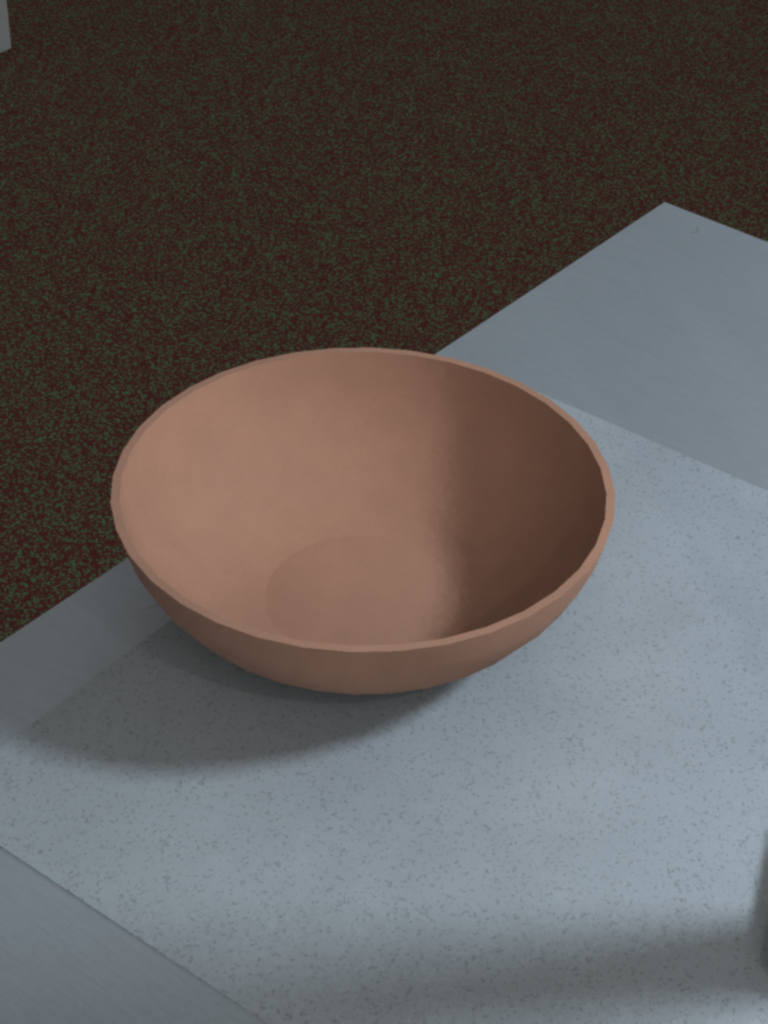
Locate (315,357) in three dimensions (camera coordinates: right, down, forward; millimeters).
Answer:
(-26, -58, 754)

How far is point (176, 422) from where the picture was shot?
0.729 m

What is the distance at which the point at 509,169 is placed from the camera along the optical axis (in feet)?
7.559

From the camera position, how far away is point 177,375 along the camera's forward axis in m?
1.956

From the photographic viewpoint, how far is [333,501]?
0.757m

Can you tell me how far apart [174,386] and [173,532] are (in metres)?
1.237

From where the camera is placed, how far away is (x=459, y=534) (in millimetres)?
746

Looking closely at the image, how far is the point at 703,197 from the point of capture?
88.99 inches

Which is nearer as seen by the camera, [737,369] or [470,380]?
[470,380]

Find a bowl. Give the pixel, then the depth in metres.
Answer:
(362, 516), 0.755 metres

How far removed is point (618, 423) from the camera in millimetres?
817

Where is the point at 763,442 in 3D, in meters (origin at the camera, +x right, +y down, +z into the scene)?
(0.153, -0.028, 0.809)

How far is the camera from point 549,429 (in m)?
0.731

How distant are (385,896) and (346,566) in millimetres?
155

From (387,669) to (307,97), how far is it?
1.895 metres

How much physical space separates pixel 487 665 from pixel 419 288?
4.805 ft

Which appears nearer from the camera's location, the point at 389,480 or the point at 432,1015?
the point at 432,1015

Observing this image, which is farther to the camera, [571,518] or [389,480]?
[389,480]
